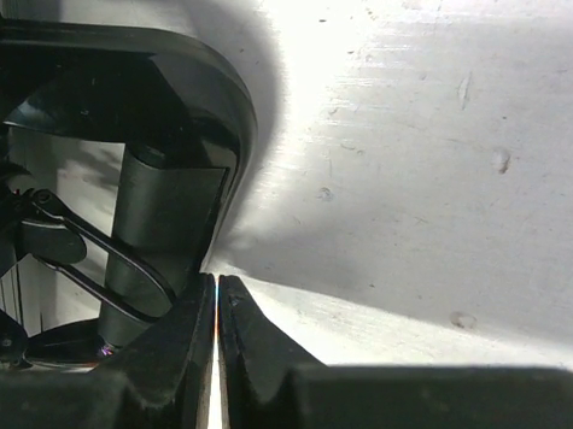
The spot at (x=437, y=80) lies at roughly 10 centimeters from the camera.
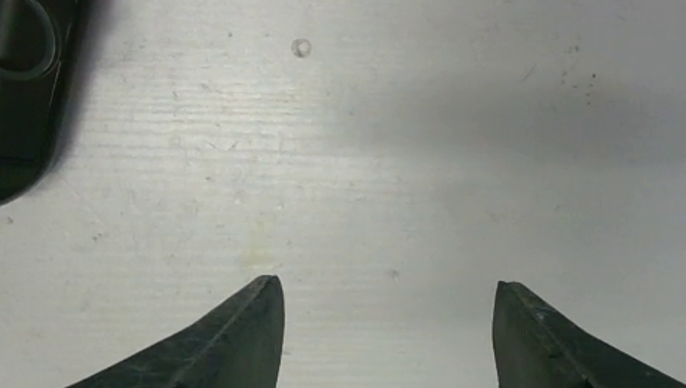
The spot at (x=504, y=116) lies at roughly 21 centimeters from the camera.
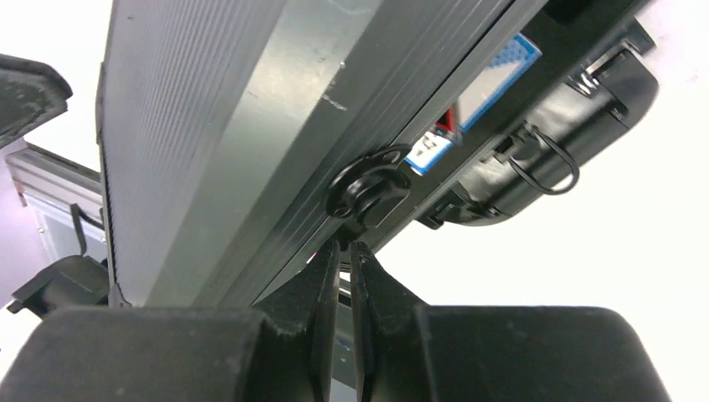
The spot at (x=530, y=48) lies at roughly 18 centimeters from the camera.
